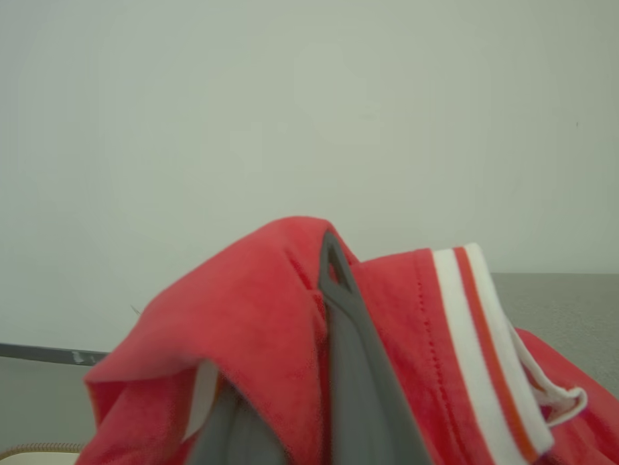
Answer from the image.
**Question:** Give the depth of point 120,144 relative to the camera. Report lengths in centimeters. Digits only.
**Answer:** 60.0

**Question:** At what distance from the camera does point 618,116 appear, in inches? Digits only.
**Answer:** 19.6

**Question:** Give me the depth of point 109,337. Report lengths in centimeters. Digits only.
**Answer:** 79.4

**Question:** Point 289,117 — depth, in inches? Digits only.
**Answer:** 21.6

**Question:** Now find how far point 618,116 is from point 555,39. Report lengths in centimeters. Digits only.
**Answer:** 15.3

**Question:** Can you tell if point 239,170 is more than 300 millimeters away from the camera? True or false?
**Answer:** true

